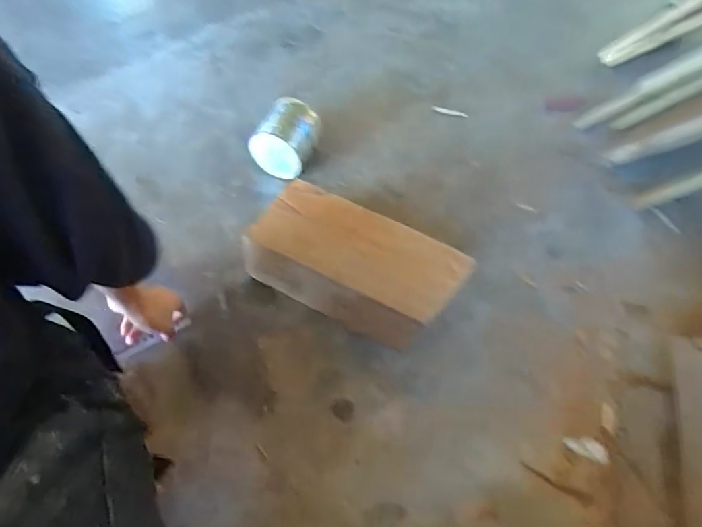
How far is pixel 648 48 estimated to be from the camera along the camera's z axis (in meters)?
1.144

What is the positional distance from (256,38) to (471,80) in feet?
1.784

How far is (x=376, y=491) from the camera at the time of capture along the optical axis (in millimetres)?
639

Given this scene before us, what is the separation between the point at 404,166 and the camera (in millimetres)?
990

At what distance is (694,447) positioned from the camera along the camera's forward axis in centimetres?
59.0

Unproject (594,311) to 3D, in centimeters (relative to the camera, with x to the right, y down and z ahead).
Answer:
(40.2, 7.9, 81.2)

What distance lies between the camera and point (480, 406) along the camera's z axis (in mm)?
719

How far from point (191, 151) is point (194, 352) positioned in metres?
0.455

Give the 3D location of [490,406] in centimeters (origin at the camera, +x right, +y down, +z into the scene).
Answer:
(20.3, 20.9, 71.9)

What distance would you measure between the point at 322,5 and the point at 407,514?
1286 mm

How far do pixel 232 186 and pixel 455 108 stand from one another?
578 millimetres

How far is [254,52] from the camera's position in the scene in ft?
3.909

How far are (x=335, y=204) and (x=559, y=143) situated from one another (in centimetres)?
61.8

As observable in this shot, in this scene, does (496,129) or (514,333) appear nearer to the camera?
(514,333)

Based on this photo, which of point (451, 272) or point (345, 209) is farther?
point (345, 209)

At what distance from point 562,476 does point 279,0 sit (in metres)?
1.310

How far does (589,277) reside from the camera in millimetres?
855

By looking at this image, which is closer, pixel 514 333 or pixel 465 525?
pixel 465 525

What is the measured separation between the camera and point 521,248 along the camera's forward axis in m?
0.893

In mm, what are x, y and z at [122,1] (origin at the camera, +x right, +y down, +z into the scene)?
(-609, -697, 1311)

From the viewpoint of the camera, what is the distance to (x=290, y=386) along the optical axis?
0.722m

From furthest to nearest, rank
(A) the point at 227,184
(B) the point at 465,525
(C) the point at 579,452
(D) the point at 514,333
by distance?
(A) the point at 227,184 → (D) the point at 514,333 → (C) the point at 579,452 → (B) the point at 465,525

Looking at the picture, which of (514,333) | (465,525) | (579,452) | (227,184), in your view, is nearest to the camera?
(465,525)
